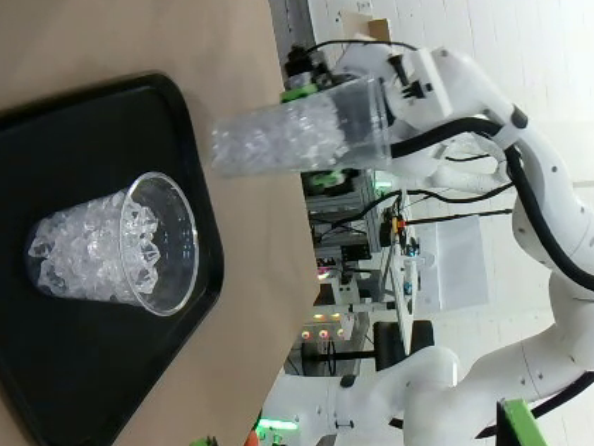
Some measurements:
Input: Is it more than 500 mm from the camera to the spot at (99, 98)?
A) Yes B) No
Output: B
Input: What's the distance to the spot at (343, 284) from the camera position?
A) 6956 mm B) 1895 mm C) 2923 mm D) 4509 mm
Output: C
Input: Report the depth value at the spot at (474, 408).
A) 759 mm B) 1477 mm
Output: A
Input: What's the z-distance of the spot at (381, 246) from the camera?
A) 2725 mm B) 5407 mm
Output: A
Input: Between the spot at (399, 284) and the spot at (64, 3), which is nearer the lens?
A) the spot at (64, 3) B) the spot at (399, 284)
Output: A
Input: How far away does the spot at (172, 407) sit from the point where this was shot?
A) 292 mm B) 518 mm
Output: B
